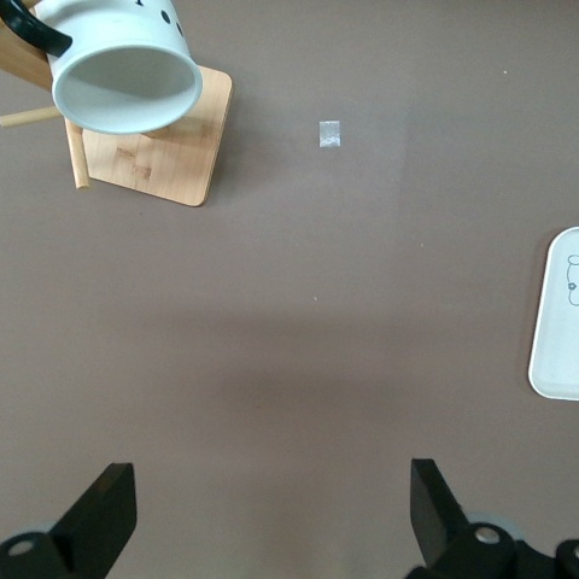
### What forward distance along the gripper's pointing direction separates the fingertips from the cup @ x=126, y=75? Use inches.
7.4 inches

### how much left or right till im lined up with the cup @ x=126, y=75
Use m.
Left 0.119 meters

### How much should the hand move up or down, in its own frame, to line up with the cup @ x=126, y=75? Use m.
Up 0.205 meters

